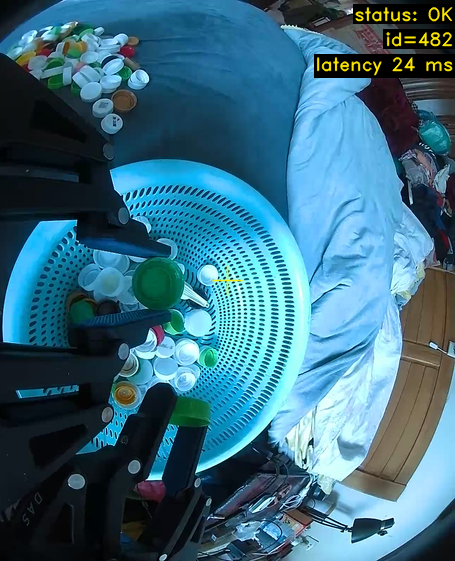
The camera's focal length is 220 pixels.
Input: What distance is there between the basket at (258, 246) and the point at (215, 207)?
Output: Around 78 mm
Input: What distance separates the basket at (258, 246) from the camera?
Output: Around 272 mm
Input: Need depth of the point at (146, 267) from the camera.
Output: Around 112 mm
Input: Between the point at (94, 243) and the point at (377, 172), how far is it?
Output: Around 996 mm
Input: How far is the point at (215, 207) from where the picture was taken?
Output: Around 232 mm
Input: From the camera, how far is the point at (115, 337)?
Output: Around 75 mm
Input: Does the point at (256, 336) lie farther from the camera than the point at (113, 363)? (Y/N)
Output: Y
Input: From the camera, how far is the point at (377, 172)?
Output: Around 625 mm
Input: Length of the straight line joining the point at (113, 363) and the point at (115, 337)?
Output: Around 10 mm
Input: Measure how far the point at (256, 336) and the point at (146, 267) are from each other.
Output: Around 257 mm
